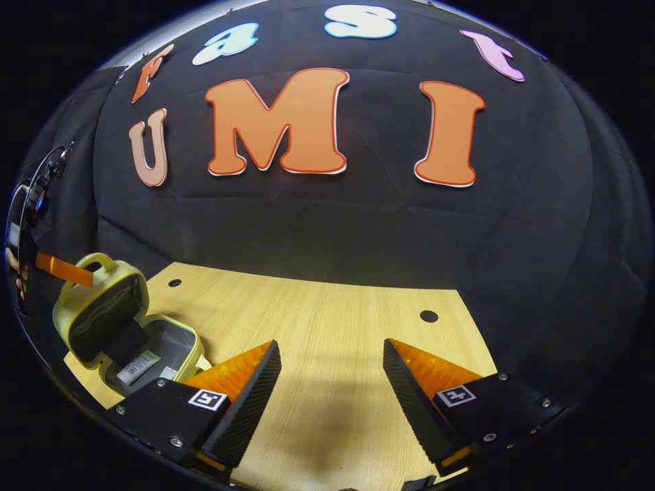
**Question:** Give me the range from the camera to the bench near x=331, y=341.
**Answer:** ~45.7 centimeters

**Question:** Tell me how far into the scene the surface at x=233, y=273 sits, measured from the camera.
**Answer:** ~73.0 centimeters

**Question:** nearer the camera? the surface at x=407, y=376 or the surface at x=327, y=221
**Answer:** the surface at x=407, y=376

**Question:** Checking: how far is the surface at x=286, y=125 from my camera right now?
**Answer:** ~41.8 centimeters

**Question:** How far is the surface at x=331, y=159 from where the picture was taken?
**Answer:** ~45.7 centimeters

